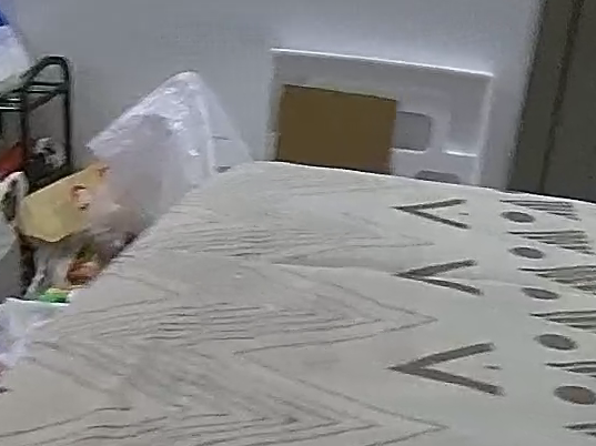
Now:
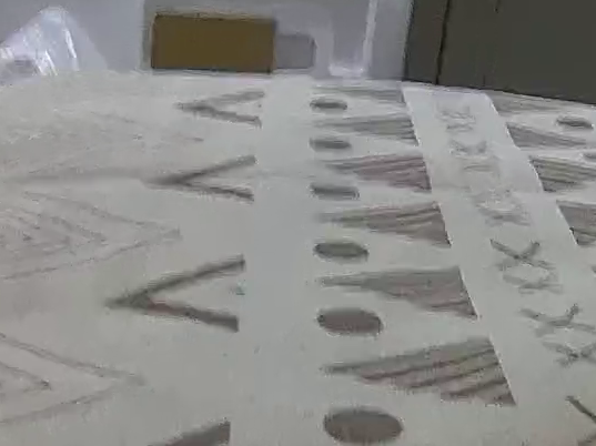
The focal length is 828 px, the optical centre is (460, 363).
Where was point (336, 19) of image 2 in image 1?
[454, 102]
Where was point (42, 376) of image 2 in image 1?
[365, 419]
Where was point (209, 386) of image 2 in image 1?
[491, 434]
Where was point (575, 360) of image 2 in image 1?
out of view
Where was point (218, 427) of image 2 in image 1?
out of view
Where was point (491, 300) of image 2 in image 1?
out of view
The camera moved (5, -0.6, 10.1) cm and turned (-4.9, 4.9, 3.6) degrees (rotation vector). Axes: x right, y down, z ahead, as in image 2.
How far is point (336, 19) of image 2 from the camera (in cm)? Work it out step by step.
Match in image 1: (454, 102)
Lens distortion: too large to triangulate
Depth ≈ 149.0 cm
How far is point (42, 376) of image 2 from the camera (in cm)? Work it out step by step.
Match in image 1: (365, 419)
Lens distortion: too large to triangulate
Depth ≈ 19.9 cm
